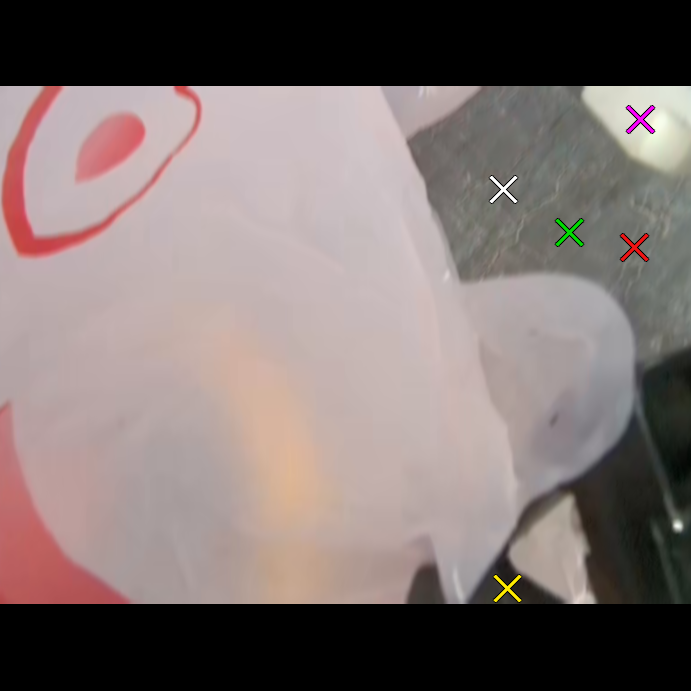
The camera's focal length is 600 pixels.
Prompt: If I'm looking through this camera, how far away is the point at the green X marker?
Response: about 10.5 inches

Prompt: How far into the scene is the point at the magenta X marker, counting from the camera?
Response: about 4.4 inches

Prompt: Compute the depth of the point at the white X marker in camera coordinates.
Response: about 10.6 inches

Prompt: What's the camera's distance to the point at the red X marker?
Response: about 10.4 inches

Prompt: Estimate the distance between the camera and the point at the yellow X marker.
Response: about 5.7 inches

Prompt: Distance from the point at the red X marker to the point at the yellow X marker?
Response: about 7.2 inches

